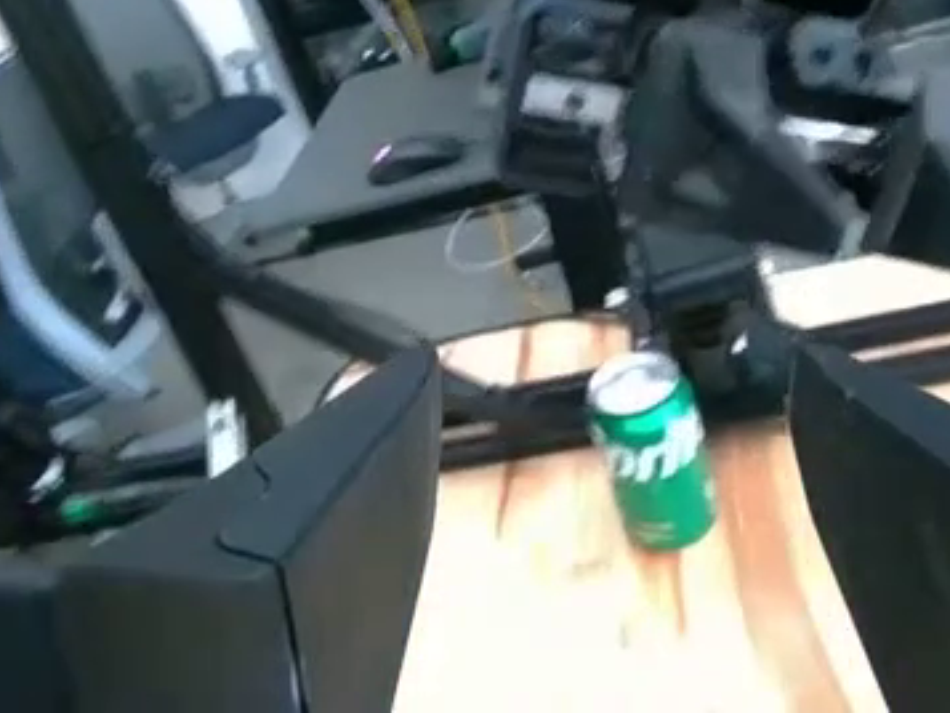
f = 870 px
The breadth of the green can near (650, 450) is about 63 mm.
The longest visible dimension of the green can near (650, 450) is 133 mm.
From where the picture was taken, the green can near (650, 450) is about 519 mm away.
